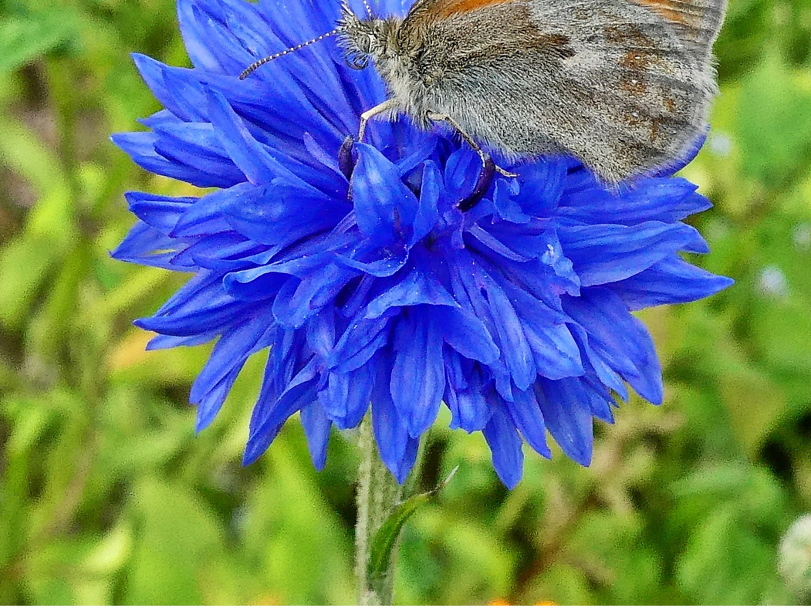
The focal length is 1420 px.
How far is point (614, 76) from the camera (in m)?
0.09
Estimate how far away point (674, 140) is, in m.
0.09
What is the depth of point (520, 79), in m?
0.10
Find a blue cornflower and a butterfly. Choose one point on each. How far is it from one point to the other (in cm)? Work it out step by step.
Blue cornflower: at (388, 244), depth ≈ 8.4 cm
Butterfly: at (556, 51), depth ≈ 9.5 cm
Difference across the image ≈ 1.6 cm
Depth difference = 9.5 - 8.4 = 1.1 cm
Distance = √(difference across the image² + depth difference²) = √(1.6² + 1.1²) = 1.9 cm
